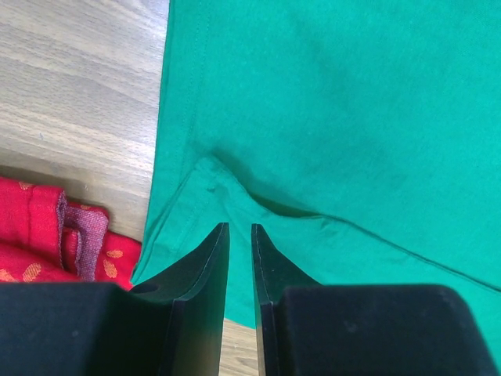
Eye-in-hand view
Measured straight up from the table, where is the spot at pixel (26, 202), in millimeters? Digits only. 30
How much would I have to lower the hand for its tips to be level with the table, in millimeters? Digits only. 81
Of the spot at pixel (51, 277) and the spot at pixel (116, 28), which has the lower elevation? spot at pixel (116, 28)
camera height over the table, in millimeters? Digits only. 209
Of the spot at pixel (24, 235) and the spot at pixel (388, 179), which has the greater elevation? spot at pixel (24, 235)
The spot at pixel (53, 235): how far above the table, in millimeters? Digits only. 34
